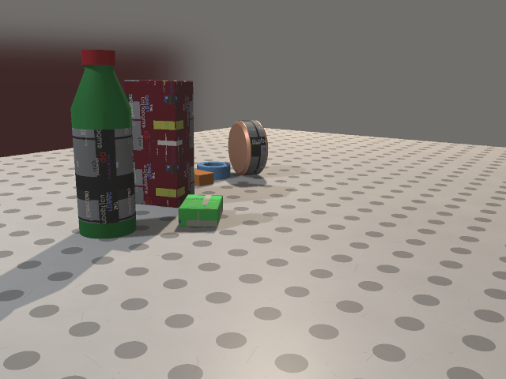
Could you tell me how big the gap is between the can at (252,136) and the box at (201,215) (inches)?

7.0

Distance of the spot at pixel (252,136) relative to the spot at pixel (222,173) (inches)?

2.8

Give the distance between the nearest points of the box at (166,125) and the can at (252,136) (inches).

5.3

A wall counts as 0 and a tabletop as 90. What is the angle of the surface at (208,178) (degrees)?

1

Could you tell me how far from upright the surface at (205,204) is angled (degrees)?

90

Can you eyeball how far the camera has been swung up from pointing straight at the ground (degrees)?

77

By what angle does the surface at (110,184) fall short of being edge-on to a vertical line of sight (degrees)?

0

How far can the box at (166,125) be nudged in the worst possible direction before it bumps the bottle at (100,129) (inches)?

2.8

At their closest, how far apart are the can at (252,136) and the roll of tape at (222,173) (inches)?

0.4

